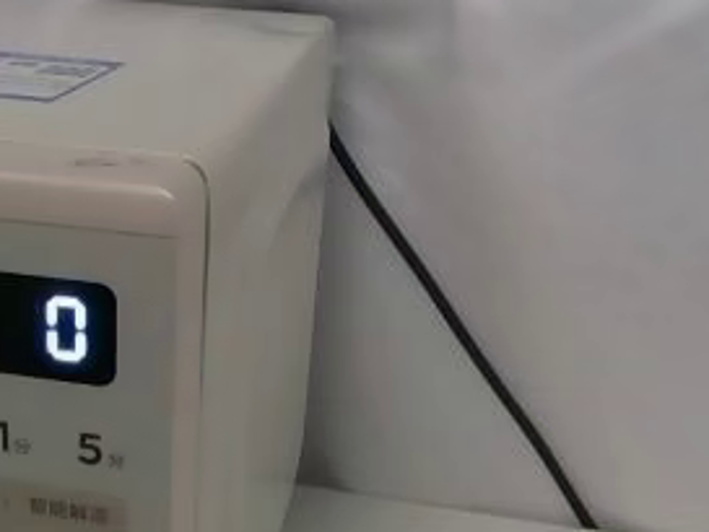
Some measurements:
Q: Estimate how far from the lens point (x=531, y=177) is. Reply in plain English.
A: Roughly 49 centimetres.
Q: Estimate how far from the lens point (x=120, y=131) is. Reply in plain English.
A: Roughly 23 centimetres.
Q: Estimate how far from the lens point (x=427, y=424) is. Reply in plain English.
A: Roughly 55 centimetres.
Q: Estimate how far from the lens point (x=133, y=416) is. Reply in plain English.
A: Roughly 22 centimetres.
